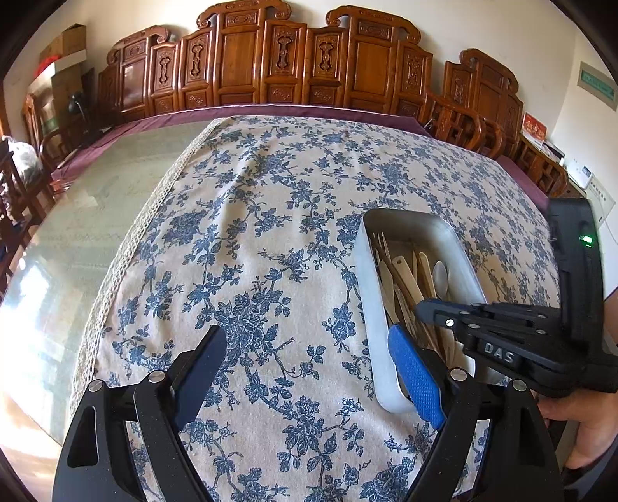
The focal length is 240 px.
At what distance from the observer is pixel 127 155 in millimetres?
459

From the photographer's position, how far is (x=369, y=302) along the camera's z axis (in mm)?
217

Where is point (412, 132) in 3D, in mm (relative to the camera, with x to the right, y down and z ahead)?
(494, -579, 975)

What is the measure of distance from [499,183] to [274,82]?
1.14m

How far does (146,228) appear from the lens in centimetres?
29.1

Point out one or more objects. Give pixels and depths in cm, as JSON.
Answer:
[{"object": "cloth", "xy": [270, 232], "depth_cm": 30.2}, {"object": "utensils", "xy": [410, 278], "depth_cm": 24.4}, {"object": "metal tray", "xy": [367, 310], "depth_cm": 22.0}]

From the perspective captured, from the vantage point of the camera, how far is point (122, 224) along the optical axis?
0.30m

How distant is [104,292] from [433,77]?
166.9 centimetres

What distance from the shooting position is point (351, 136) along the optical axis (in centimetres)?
54.3

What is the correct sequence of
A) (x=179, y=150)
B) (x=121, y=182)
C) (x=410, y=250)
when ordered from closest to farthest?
(x=410, y=250)
(x=121, y=182)
(x=179, y=150)

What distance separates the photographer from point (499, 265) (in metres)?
0.30

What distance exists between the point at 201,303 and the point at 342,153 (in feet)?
1.30

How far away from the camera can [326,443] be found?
0.15 metres

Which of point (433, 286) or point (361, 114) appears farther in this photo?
point (361, 114)

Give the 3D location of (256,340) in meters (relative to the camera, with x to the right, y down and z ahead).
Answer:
(-0.049, 0.084, 0.209)

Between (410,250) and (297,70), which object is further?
(297,70)

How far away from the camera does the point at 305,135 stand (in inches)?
20.54

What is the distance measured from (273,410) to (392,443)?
111mm
